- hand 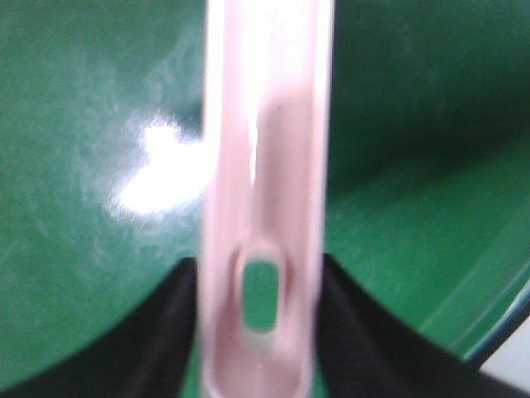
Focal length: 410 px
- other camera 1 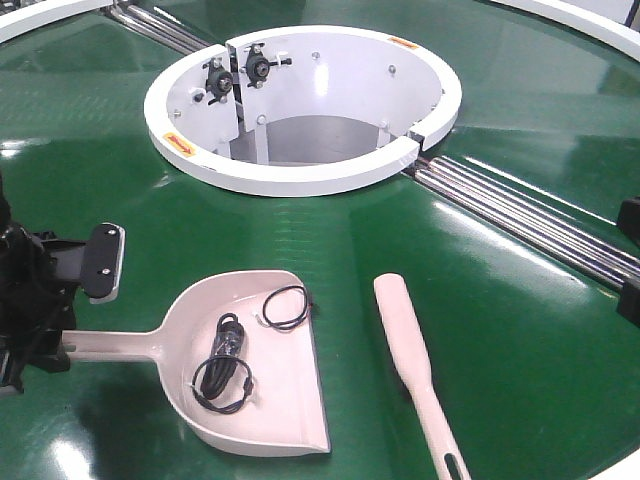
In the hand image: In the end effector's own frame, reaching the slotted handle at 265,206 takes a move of 0.003 m right, 0.020 m up and 0.009 m forward.
